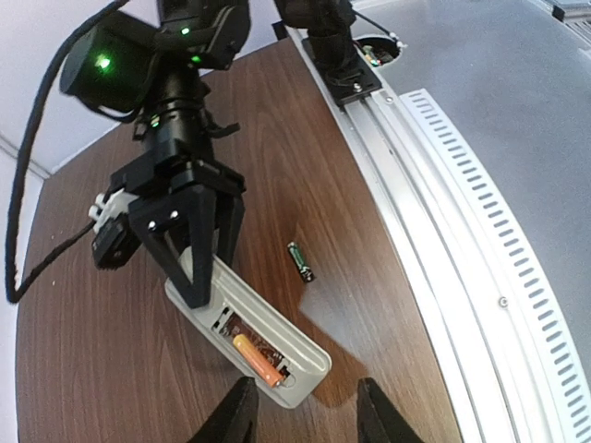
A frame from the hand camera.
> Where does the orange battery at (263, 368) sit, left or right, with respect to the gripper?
left
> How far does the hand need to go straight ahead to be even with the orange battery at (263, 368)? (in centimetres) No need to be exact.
7
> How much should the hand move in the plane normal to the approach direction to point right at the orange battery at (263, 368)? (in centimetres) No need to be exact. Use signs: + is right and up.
[-3, -7]
